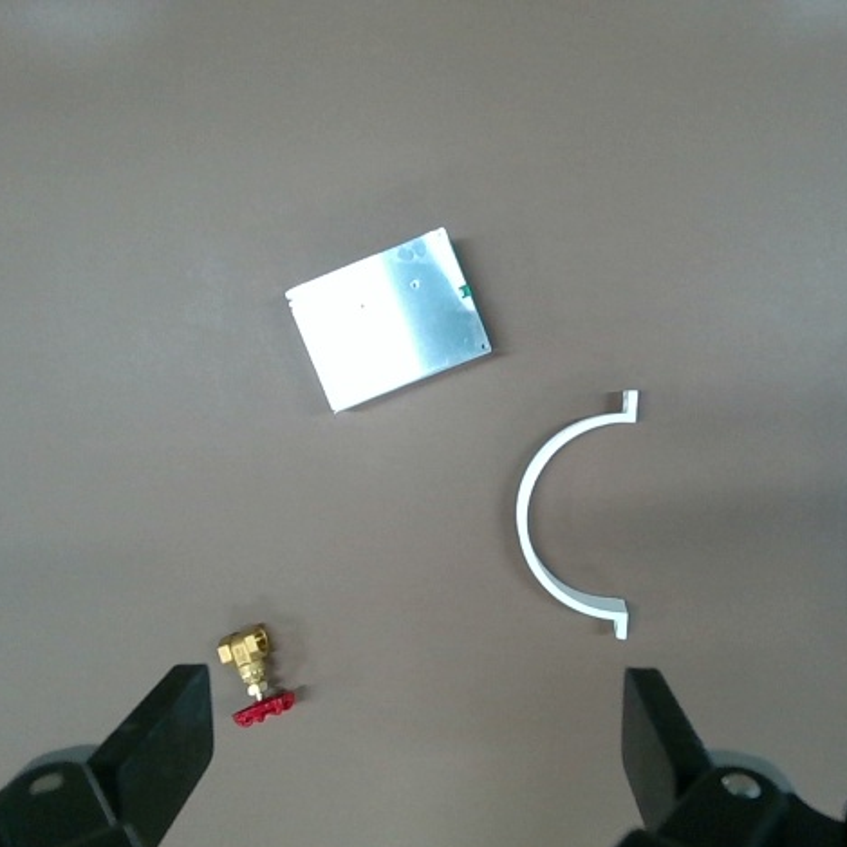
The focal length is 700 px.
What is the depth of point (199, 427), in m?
0.58
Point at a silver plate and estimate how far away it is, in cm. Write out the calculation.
Position in the image: (389, 320)
Opposite edges: (308, 353), (468, 289)
Apparent size = √((468 − 308)² + (353 − 289)²) = 172 px
True size ≈ 12.9 cm
Distance = focal length × true size ÷ apparent size = 700 × 12.9 ÷ 172 = 52.5 cm
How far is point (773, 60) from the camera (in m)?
0.54
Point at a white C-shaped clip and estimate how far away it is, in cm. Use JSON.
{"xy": [596, 605], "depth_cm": 56.2}
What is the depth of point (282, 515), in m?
0.58
